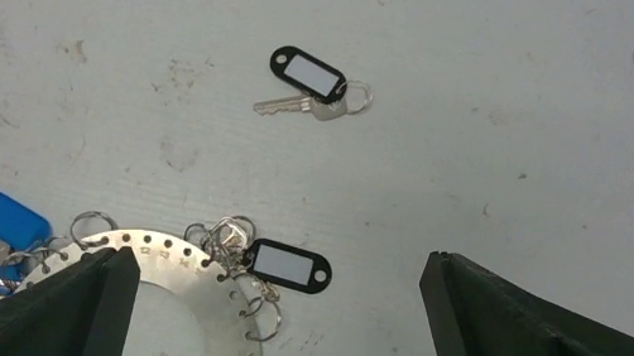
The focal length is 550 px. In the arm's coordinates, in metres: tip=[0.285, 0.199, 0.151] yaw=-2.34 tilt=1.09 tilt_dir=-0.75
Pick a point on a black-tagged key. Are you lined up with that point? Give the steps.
Black-tagged key: at (294, 268)
Going straight down, the gripper lands at: (291, 284)
Offset right in the image ≈ 0.002 m
Offset up in the image ≈ 0.009 m
Image right, in the arm's axes = (cos(yaw), sin(yaw)) = (cos(-2.34), sin(-2.34)) = (-0.696, -0.718)
Image up, in the arm's axes = (-sin(yaw), cos(yaw)) = (0.718, -0.696)
Move = offset right × image right + offset up × image up = 0.002 × (-0.696, -0.718) + 0.009 × (0.718, -0.696) = (0.005, -0.008) m
Target = tip + move = (0.285, 0.199) + (0.005, -0.008) = (0.290, 0.191) m
Length of the move = √(0.005² + (-0.008)²) = 0.009 m
Lined up (within 0.02 m)? 0.009 < 0.02, so yes
